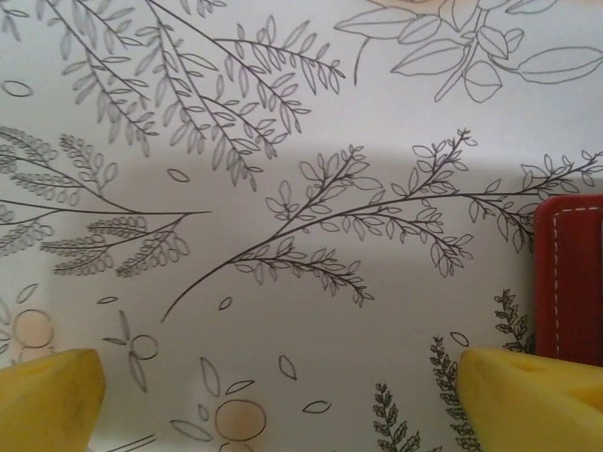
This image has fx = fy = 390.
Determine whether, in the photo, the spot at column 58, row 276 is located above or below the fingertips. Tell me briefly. The spot at column 58, row 276 appears above the fingertips in the photo.
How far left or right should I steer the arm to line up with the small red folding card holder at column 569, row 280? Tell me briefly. Approximately 62 millimeters to the right.
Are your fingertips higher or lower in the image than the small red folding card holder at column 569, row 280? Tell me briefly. In the image, the fingertips appear lower than the small red folding card holder at column 569, row 280.
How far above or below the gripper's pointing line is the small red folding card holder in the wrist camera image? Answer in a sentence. I'd say 22 millimeters up.
